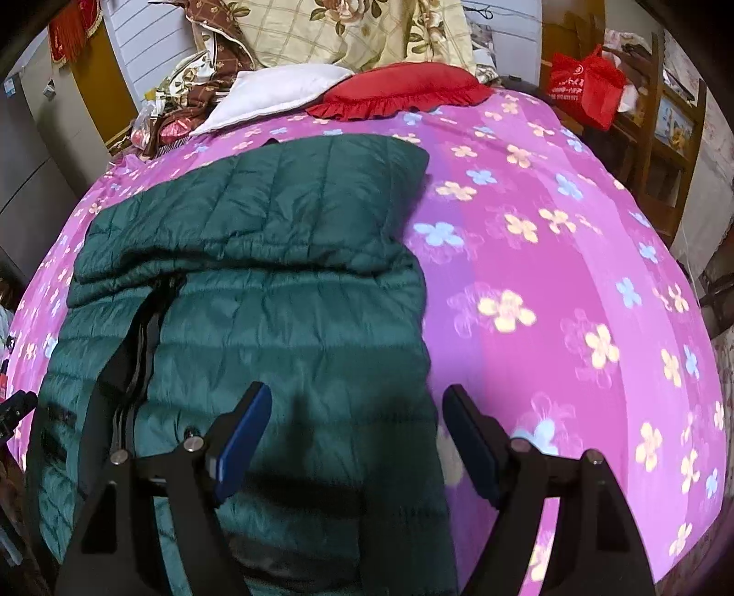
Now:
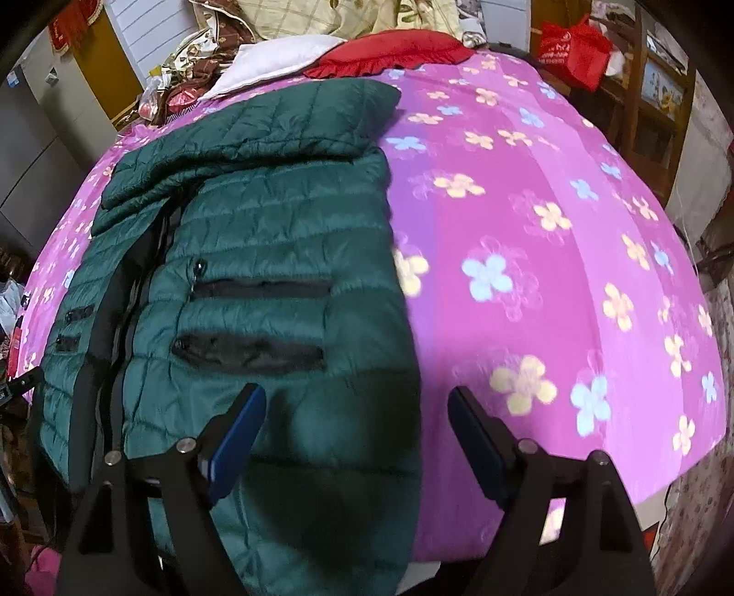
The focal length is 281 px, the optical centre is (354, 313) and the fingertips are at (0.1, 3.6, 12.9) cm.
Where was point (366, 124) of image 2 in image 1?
[395, 217]
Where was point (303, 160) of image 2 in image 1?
[313, 269]
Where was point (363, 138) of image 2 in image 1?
[394, 242]
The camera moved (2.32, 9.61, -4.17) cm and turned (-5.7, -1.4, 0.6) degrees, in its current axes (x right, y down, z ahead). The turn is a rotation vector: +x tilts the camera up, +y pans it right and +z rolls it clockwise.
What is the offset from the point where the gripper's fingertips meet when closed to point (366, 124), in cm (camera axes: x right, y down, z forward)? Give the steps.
Match in image 1: (395, 217)
Lens distortion: too large to triangulate
Depth by eye ≈ 23.8 cm
Right of the camera ≈ 1.2 cm
Down from the camera ≈ -19.2 cm
Offset = (right, down, depth) − fingertips = (1.2, -19.2, 23.8) − (0.1, 3.6, 12.9) = (1.1, -22.8, 10.9) cm
Would closing now pinch that exact spot? no
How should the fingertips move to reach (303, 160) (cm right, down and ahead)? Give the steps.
Match in image 1: (313, 269)
Lens distortion: too large to triangulate
Depth by eye ≈ 23.9 cm
Right of the camera ≈ -4.8 cm
Down from the camera ≈ -14.8 cm
Offset = (right, down, depth) − fingertips = (-4.8, -14.8, 23.9) − (0.1, 3.6, 12.9) = (-4.9, -18.4, 11.0) cm
Would closing now pinch that exact spot? no
